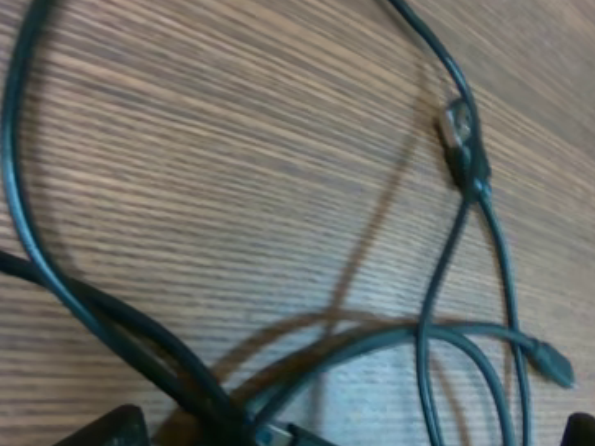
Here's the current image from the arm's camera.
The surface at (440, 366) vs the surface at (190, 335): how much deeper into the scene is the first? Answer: Approximately 4.5 centimetres
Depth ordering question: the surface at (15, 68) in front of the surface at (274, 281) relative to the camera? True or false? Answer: True
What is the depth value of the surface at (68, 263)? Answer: Approximately 11.3 centimetres
